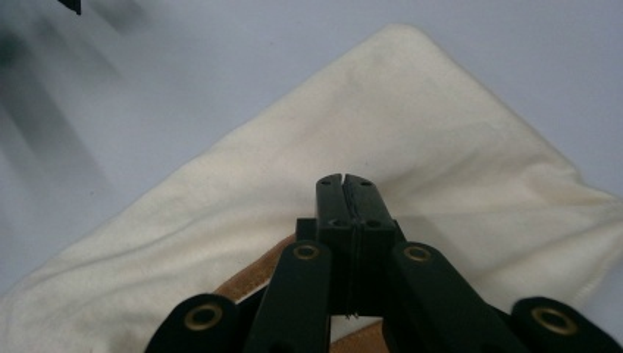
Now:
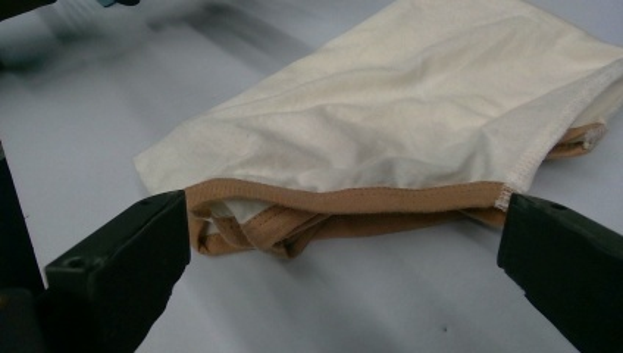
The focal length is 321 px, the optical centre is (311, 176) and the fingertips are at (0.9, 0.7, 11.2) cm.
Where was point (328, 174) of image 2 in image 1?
out of view
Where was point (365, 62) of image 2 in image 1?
[281, 174]
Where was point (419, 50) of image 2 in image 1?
[351, 163]
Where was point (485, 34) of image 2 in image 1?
[439, 150]
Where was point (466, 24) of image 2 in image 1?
[417, 123]
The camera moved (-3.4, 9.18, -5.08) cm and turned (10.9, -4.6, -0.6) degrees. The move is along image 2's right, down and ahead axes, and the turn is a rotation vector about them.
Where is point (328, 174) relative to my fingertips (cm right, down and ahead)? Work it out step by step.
Same point in image 1: out of view, so can't triangulate
Depth by eye ≈ 13.3 cm
Right of the camera = (x − centre x) × depth / focal length = (328 − 311) × 13.3 / 321 = 0.7 cm
Down from the camera = (y − centre y) × depth / focal length = (174 − 176) × 13.3 / 321 = -0.1 cm
Offset = (right, down, depth) − fingertips = (0.7, -0.1, 13.3) − (0.9, 0.7, 11.2) = (-0.2, -0.8, 2.1) cm
If I closed now, would that point be between the fingertips? no
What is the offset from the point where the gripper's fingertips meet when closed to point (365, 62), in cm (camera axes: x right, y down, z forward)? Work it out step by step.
Same point in image 1: (281, 174)
Lens distortion: small
Corrected for the turn = (281, 174) rotated by (-10.9, 4.6, 0.6) degrees = (306, 235)
Shift in y = 235 − 62 = 173 px
Pixels from centre = 235 − 176 = 59 px
Depth = (focal length × move down − pixels from centre × move ahead) / shift = (321 × 9.18 − 59 × (-5.08)) / 173 = (2946.78 − (-299.72)) / 173 = 3246.5 / 173 = 18.8 cm
Right of the camera = (x − centre x) × depth / focal length = (365 − 311) × 18.8 / 321 = 3.2 cm
Down from the camera = (y − centre y) × depth / focal length = (62 − 176) × 18.8 / 321 = -6.7 cm
Offset = (right, down, depth) − fingertips = (3.2, -6.7, 18.8) − (0.9, 0.7, 11.2) = (2.3, -7.4, 7.6) cm
If I closed now, would that point be between the fingertips? no
